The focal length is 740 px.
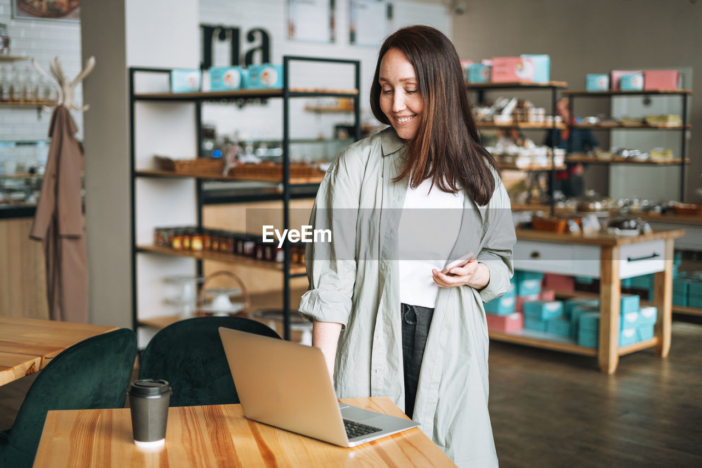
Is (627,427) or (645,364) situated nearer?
(627,427)

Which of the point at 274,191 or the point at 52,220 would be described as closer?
the point at 52,220

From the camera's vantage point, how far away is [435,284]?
170 centimetres

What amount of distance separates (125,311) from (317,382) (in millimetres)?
3687

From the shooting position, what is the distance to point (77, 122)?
26.0ft

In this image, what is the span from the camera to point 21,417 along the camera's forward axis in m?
2.06

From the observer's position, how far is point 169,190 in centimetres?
479

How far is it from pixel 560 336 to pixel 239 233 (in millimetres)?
2264

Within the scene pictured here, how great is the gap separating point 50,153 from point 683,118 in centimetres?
524

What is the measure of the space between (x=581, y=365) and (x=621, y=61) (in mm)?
5764

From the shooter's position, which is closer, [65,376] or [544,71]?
[65,376]

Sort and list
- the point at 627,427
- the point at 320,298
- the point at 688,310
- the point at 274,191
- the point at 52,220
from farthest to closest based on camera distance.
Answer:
the point at 274,191 > the point at 688,310 > the point at 52,220 > the point at 627,427 > the point at 320,298

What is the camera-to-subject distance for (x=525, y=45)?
1050 centimetres

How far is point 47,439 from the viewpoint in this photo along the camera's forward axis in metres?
1.47

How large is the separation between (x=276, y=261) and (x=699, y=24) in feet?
22.2

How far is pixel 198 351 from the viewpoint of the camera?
92.0 inches

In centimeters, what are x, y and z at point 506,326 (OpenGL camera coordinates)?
(108, -64, -516)

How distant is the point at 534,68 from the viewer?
5.27 meters

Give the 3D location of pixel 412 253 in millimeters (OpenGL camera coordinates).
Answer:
(139, -45, -1688)

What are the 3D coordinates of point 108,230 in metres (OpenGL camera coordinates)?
(-1.57, 0.02, -4.81)

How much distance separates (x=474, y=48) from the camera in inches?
445

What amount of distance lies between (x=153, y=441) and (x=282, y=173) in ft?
8.49

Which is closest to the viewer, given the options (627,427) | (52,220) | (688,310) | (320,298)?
(320,298)
